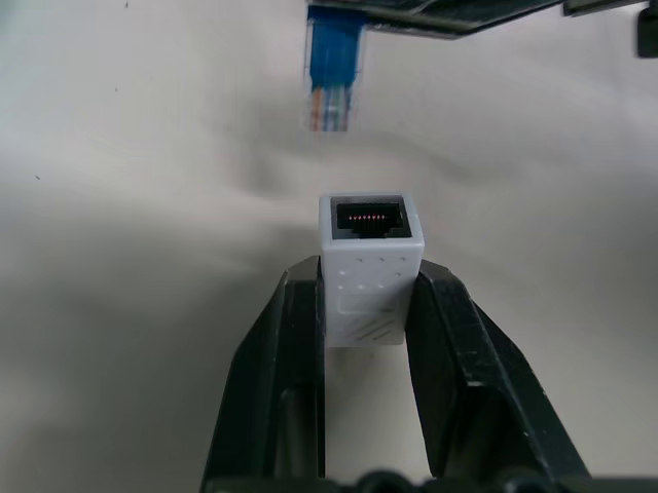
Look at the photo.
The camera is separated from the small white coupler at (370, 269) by 0.083 m.
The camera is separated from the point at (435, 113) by 0.152 m.
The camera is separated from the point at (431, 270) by 0.087 m.
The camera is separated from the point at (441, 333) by 0.069 m.
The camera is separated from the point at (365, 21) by 0.076 m.
